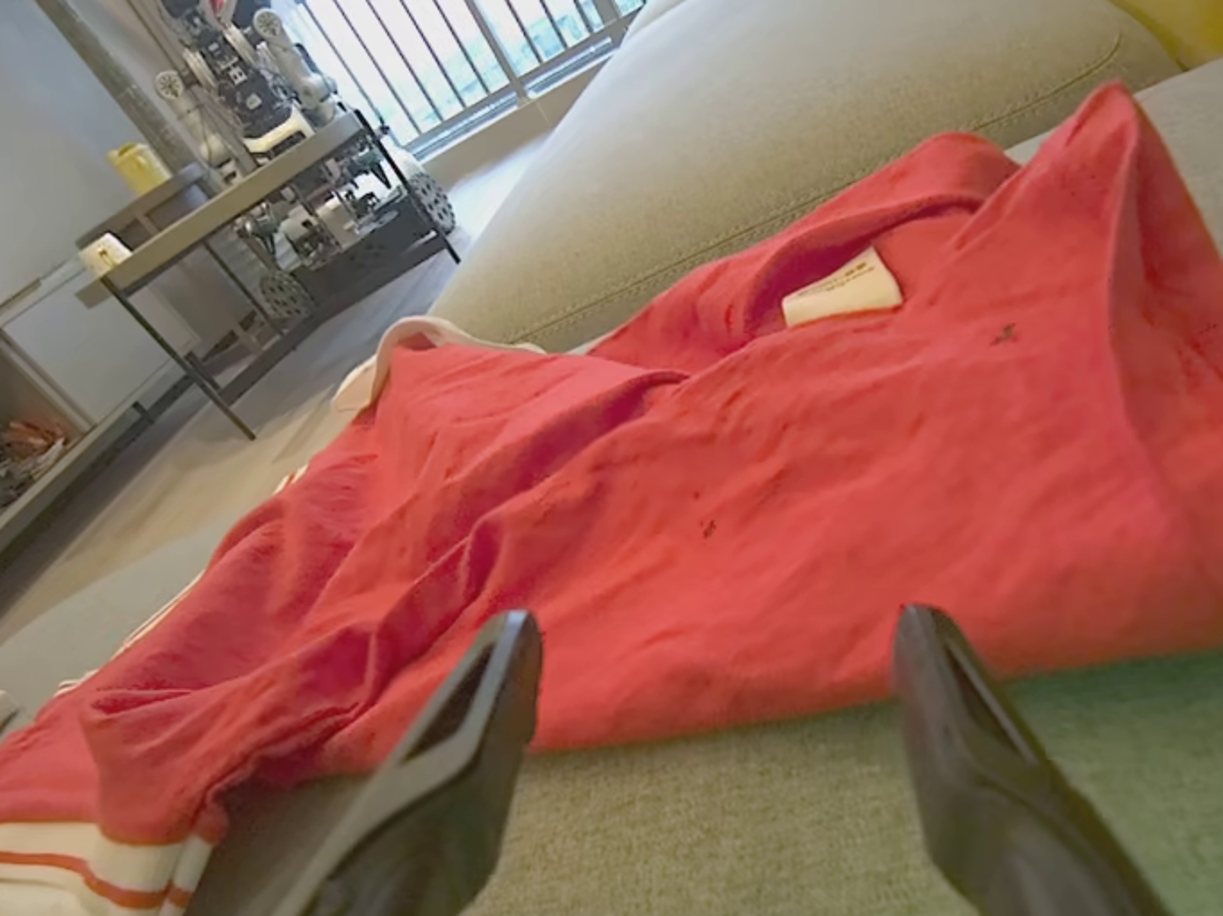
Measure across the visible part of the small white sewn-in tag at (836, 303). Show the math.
Real size ~ 2.3 cm
Opposite edges: (806, 322), (889, 273)
Size in pixels = sqrt((889 - 806)**2 + (322 - 273)**2) = 96 px
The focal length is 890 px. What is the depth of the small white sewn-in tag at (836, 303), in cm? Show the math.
Distance from the camera = focal length * real size / size in pixels = 890 * 2.3 / 96 = 21.3 cm
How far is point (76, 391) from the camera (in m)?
2.351
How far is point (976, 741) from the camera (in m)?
0.083
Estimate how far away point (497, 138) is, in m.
3.701
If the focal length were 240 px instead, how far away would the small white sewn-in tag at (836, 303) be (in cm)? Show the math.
Distance from the camera = focal length * real size / size in pixels = 240 * 2.3 / 96 = 5.8 cm
